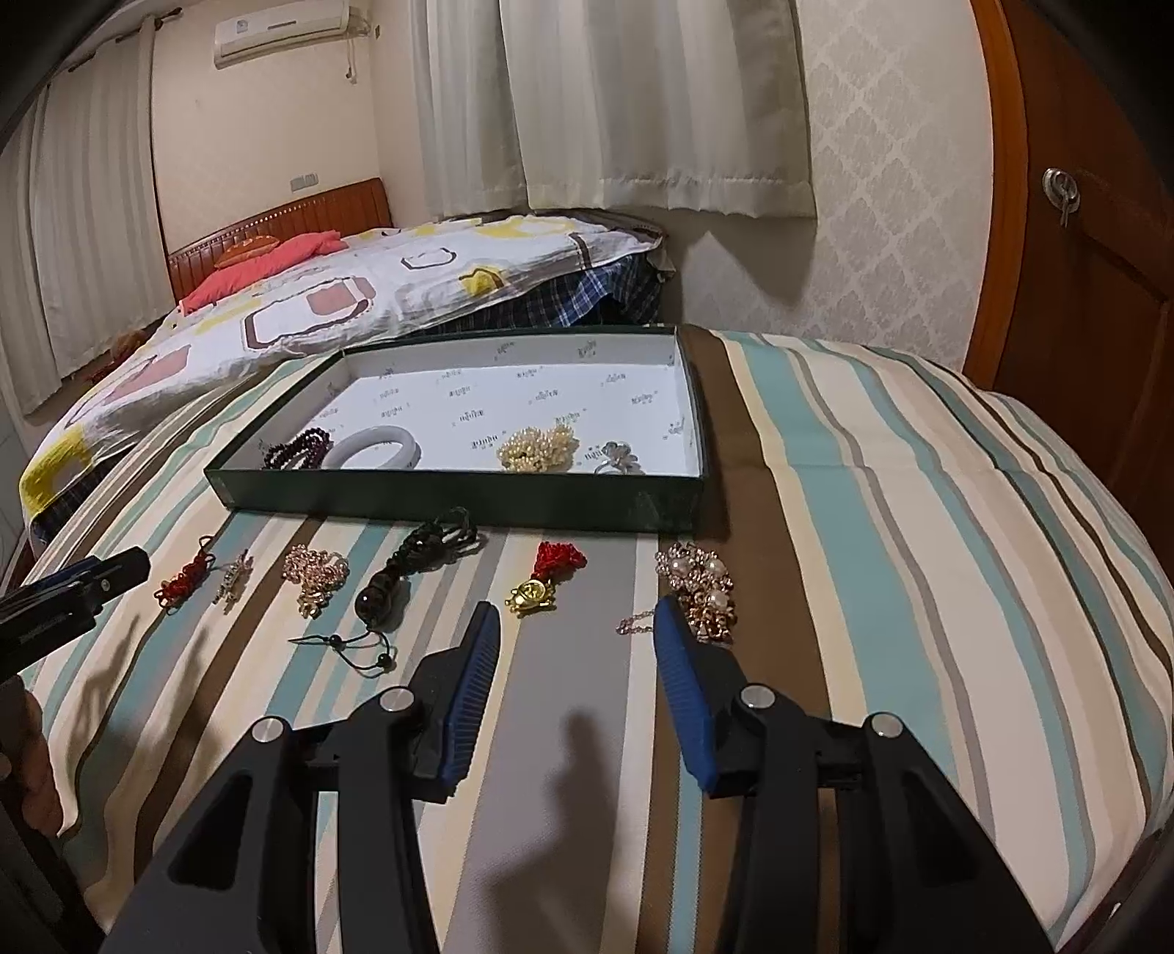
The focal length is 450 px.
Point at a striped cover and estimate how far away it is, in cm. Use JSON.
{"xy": [923, 555], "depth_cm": 18.6}
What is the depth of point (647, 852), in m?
0.108
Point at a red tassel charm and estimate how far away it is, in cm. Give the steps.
Position in the image: (556, 561)
Opposite edges: (516, 613), (571, 544)
Size in pixels = √((571 - 516)² + (613 - 544)²) = 88 px
Physical size ≈ 4.0 cm
Distance from the camera = focal length · physical size / size in pixels = 450 · 4.0 / 88 = 20.5 cm
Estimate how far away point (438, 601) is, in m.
0.196
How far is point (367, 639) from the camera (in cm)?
17.9
